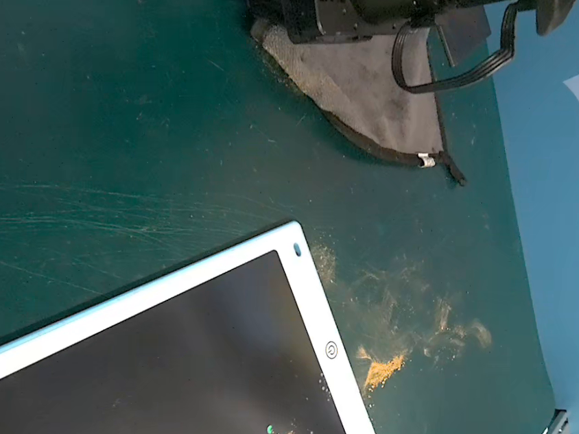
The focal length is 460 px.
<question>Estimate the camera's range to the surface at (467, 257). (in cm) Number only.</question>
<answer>49.6</answer>
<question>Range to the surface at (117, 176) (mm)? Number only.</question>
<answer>266</answer>
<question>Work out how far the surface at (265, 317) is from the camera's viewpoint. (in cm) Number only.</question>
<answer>30.4</answer>
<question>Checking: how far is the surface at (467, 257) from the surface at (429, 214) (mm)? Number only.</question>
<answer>84</answer>
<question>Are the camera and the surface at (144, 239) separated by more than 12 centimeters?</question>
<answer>Yes.</answer>
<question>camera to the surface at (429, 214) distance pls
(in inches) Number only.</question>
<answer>17.9</answer>
